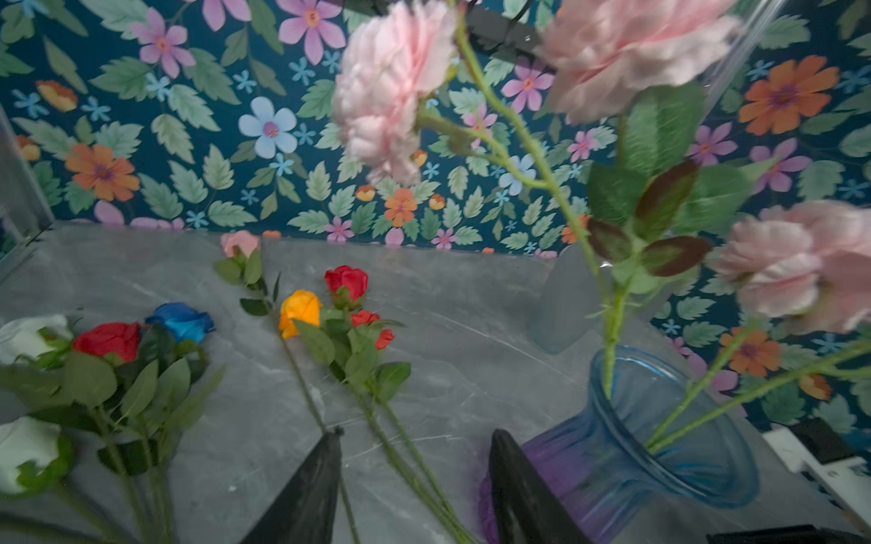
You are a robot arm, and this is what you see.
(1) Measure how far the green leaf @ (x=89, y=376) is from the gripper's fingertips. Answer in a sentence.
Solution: The separation between the fingertips and the green leaf @ (x=89, y=376) measures 37.6 centimetres.
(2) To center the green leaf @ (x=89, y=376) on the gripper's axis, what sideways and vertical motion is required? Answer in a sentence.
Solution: The alignment correction needed for the green leaf @ (x=89, y=376) in the gripper frame is 31.6 centimetres to the left and 12.5 centimetres down.
